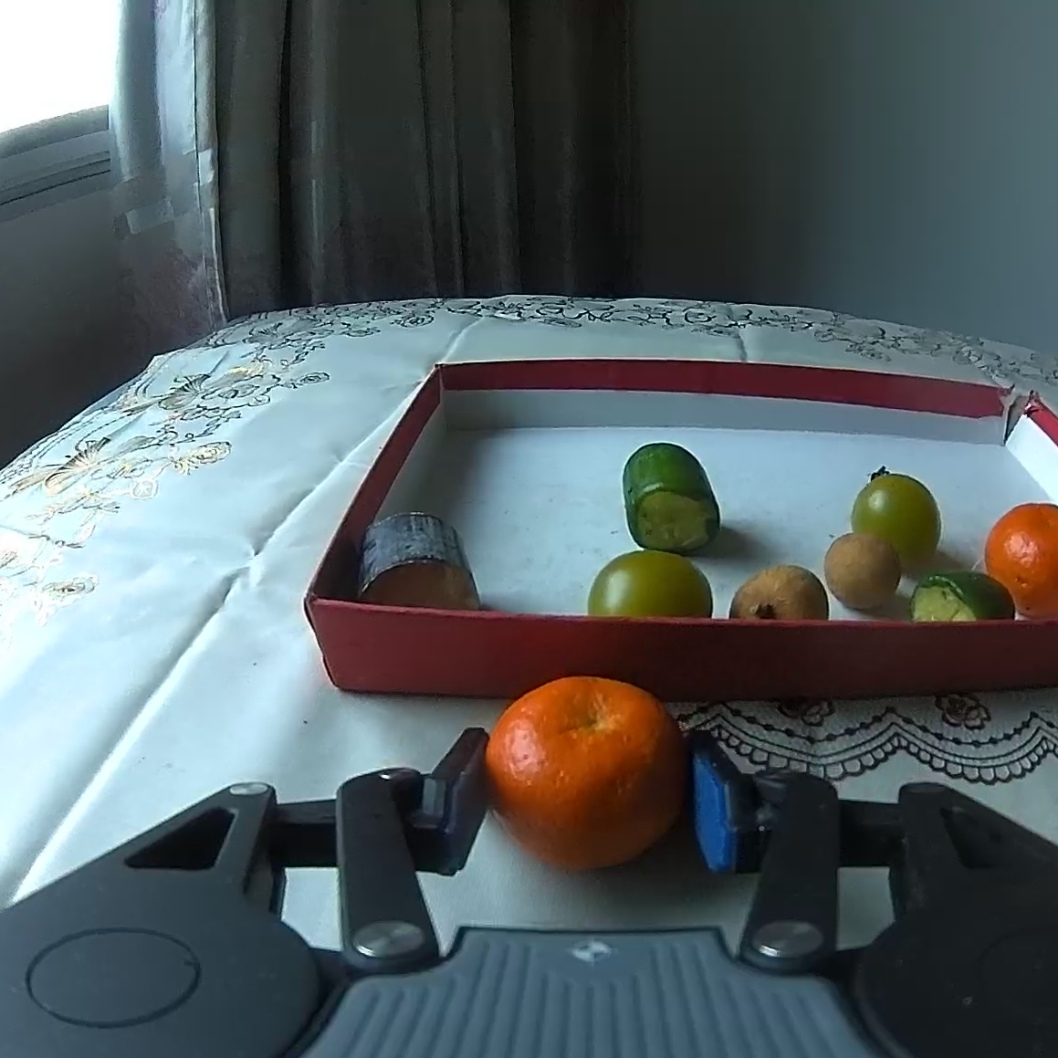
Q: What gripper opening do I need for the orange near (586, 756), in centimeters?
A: 3.9 centimeters
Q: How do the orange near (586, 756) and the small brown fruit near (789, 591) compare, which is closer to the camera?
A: the orange
